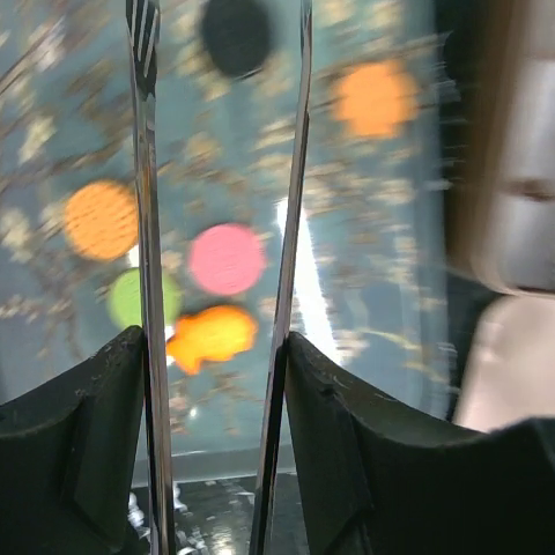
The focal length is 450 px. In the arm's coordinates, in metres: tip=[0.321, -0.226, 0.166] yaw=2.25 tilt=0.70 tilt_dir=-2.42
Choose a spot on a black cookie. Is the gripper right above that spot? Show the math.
Black cookie: pixel (236, 32)
Going straight down, the gripper lands at: (226, 277)
Gap right in the image ≈ 0.003 m
Gap up in the image ≈ 0.141 m
Image right, in the arm's axes = (cos(yaw), sin(yaw)) = (cos(2.25), sin(2.25)) = (-0.628, 0.778)
Image up, in the arm's axes = (-sin(yaw), cos(yaw)) = (-0.778, -0.628)
Move = gap right · image right + gap up · image up = 0.003 · (-0.628, 0.778) + 0.141 · (-0.778, -0.628) = (-0.112, -0.086) m
New position = tip + move = (0.321, -0.226) + (-0.112, -0.086) = (0.209, -0.312) m
Length of the move = √((-0.112)² + (-0.086)²) = 0.141 m
Lined up (within 0.02 m)? 0.141 ≥ 0.02, so no
